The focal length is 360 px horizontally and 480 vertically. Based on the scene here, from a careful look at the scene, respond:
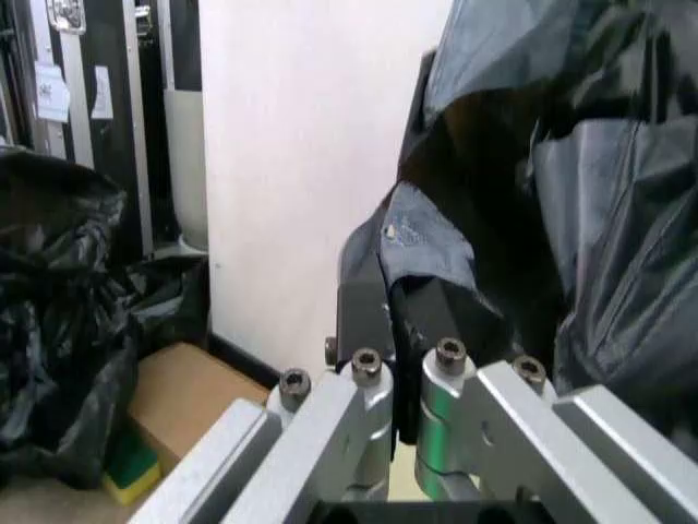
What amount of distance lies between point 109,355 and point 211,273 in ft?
0.907

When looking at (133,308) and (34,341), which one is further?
(133,308)

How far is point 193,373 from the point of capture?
0.741 m

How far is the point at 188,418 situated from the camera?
643mm

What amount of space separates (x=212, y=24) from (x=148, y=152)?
0.695 m

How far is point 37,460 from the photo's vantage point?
527 mm

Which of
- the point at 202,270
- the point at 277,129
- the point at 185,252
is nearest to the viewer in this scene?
the point at 277,129

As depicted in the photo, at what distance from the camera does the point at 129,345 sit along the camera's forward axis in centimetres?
67.2

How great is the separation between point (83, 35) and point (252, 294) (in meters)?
0.725

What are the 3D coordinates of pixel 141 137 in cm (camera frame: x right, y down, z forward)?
(-63.7, -29.7, 108.8)

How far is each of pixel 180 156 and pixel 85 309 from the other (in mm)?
547

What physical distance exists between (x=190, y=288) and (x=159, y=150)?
2.138 ft

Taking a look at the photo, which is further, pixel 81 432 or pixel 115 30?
pixel 115 30

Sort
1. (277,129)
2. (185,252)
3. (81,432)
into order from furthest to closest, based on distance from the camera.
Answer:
(185,252) → (277,129) → (81,432)

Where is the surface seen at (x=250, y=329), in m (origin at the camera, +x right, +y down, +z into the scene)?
(-0.223, 0.111, 0.820)

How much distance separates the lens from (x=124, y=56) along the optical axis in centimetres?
101.8

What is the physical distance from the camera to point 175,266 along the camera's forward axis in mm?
884

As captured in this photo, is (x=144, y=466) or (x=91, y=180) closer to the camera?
(x=144, y=466)

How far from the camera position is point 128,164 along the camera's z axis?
1078 mm

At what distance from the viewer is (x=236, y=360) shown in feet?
2.836

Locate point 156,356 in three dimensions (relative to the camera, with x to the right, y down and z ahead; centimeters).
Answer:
(-41.9, 15.1, 77.5)

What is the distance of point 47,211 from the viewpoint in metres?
0.731

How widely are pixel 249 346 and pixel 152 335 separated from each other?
20.9 cm
